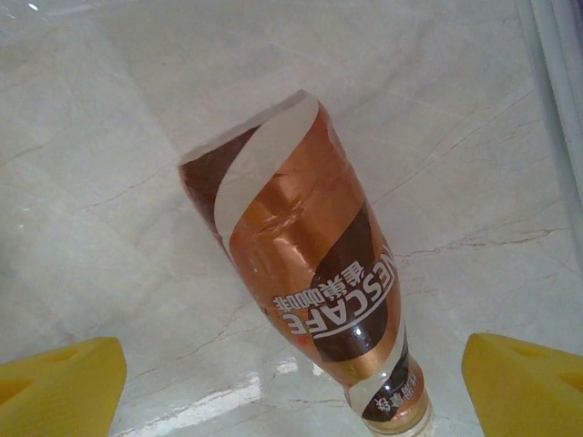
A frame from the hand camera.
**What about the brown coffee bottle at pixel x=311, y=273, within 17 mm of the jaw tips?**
No

